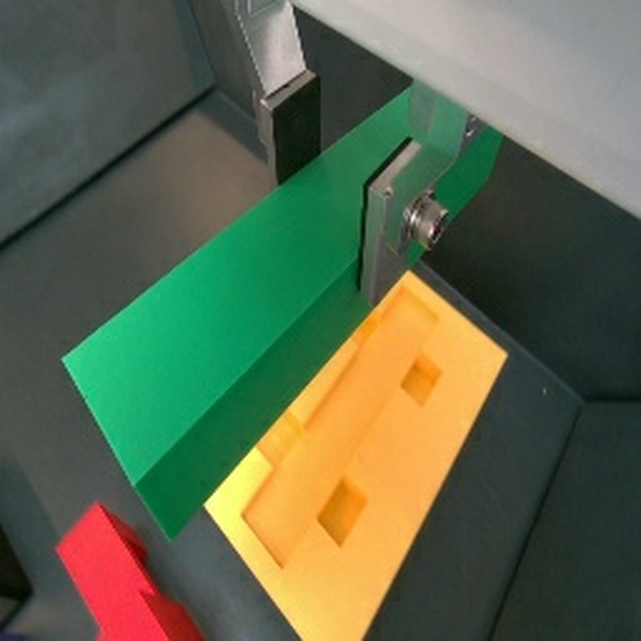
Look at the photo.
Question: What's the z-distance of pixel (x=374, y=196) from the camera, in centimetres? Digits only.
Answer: 11.8

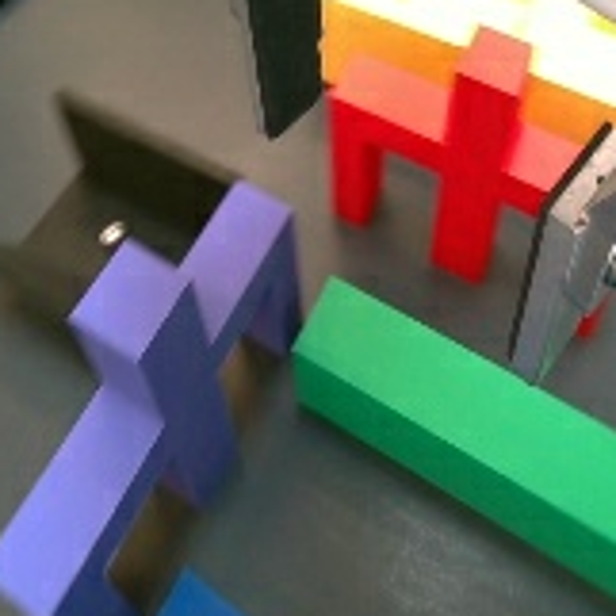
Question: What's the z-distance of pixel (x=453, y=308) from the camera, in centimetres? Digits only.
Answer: 32.4

